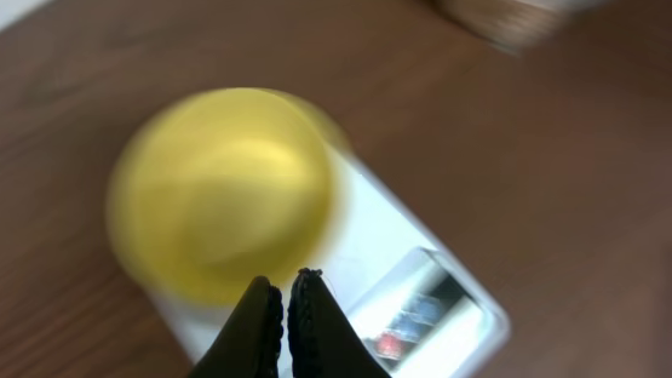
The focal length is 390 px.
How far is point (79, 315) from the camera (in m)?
0.261
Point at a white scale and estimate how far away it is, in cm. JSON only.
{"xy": [377, 267], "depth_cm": 23.5}
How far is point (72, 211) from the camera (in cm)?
29.3
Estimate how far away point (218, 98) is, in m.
0.225
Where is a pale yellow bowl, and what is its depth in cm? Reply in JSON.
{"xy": [224, 202], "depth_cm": 23.9}
